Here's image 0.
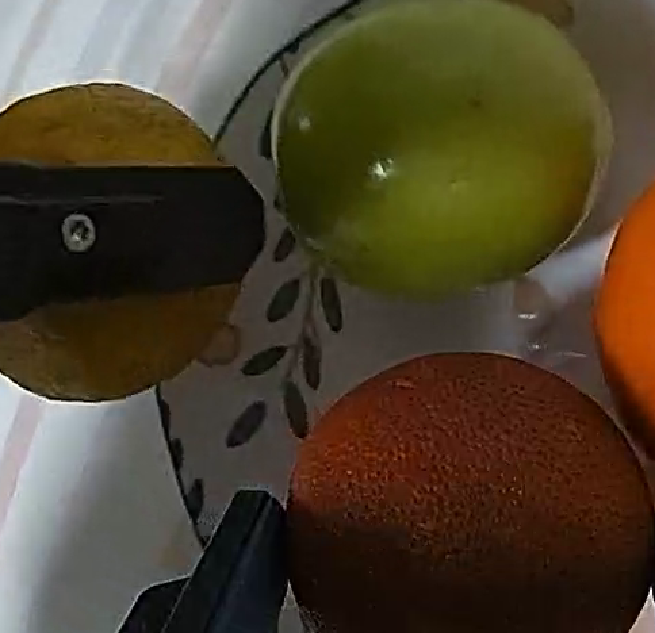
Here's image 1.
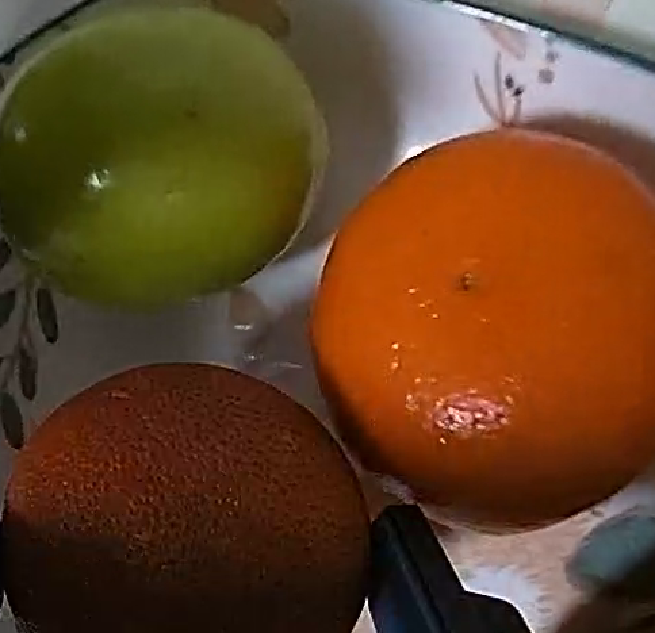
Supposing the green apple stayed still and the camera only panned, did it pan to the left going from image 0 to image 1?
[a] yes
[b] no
[b]

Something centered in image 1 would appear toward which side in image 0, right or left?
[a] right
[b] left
[a]

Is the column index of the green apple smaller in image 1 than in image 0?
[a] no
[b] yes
[b]

